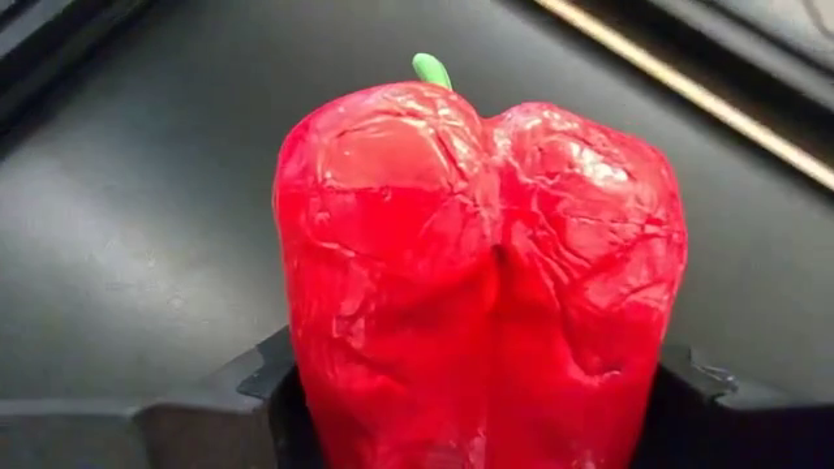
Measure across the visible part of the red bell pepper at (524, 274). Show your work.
Actual size ≈ 6.3 cm
Edges: (284, 274), (682, 274)
Apparent size = 682 − 284 = 398 px
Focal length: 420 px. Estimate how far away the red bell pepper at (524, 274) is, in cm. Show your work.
Depth = focal length × actual size ÷ apparent size = 420 × 6.3 ÷ 398 = 6.6 cm
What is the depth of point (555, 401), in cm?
6.4
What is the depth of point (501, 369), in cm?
6.6
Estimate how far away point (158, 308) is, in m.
0.127
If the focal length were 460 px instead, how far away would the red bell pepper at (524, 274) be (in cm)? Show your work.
Depth = focal length × actual size ÷ apparent size = 460 × 6.3 ÷ 398 = 7.3 cm
